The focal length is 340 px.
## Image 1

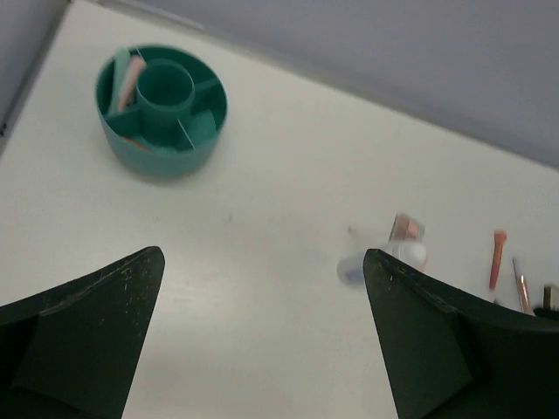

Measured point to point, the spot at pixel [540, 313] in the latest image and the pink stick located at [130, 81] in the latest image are 74.6 cm apart.
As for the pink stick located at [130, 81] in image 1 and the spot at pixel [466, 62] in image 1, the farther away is the spot at pixel [466, 62] in image 1.
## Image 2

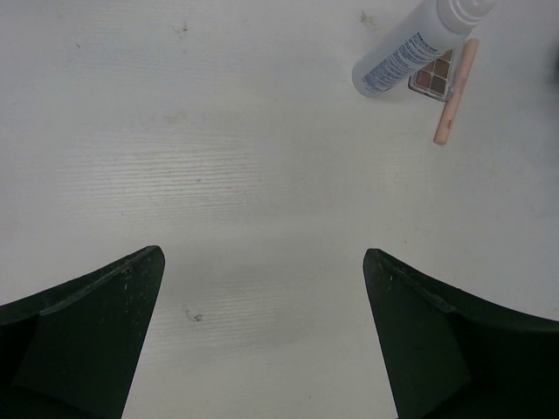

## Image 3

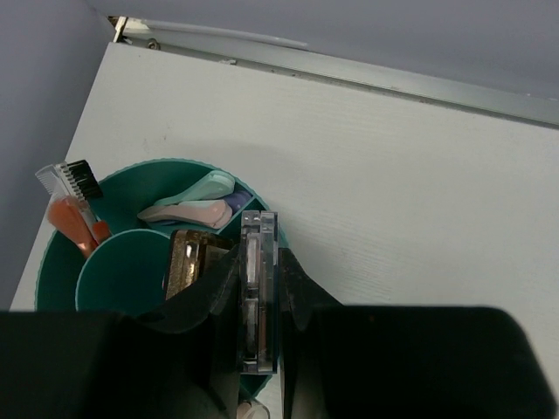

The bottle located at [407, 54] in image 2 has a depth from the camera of 27.9 cm.
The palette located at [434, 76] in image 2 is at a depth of 38.0 cm.
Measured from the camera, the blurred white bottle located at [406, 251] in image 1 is 38.0 cm away.
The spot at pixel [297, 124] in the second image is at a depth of 34.7 cm.
